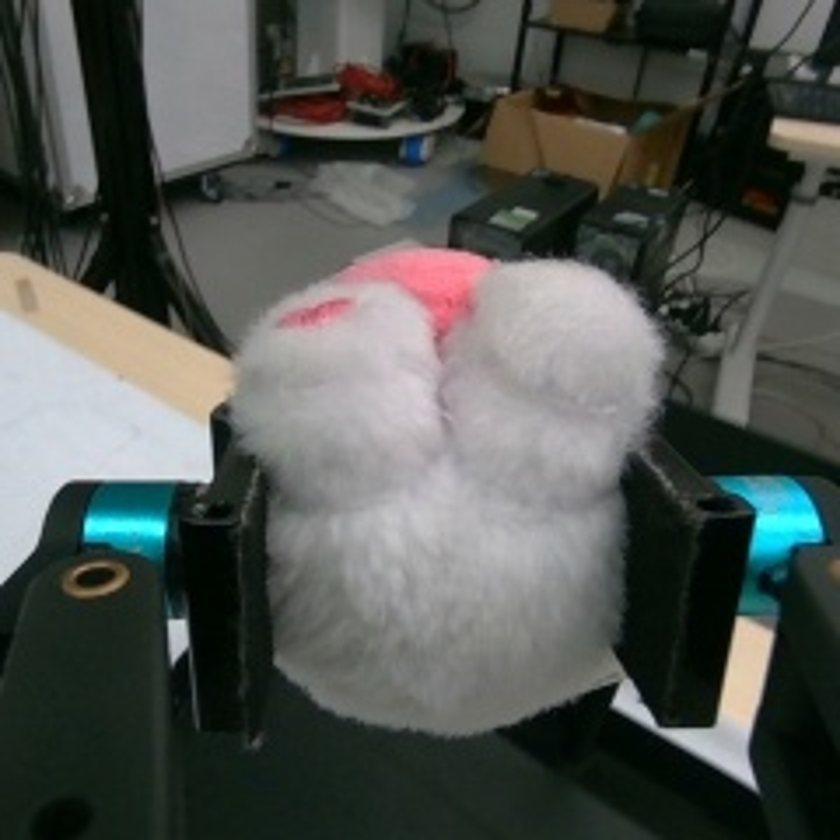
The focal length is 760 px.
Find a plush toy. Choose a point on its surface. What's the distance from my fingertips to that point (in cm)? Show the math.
Where the fingertips would meet: pixel (410, 463), depth ≈ 11.2 cm
Plush toy: pixel (446, 400), depth ≈ 8.9 cm
Forward = object depth - fingertip depth = 8.9 - 11.2 = -2.3 cm
Right of the fingertips ≈ 0.2 cm
Down from the fingertips ≈ -0.9 cm
Straight-line distance = √(forward² + right² + down²) = √((-2.3)² + 0.2² + (-0.9)²) = 2.5 cm
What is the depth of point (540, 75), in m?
3.019
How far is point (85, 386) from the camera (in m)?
0.519
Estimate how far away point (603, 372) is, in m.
0.085
